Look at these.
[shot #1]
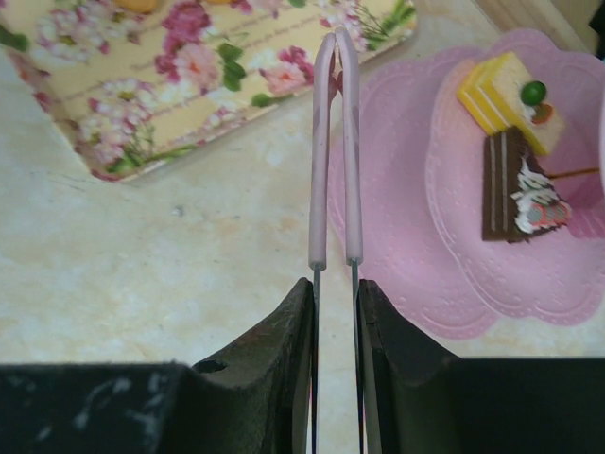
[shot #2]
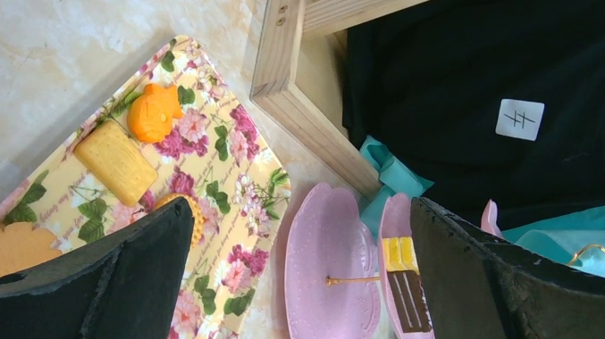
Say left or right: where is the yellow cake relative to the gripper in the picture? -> Left.
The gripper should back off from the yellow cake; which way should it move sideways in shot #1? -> Left.
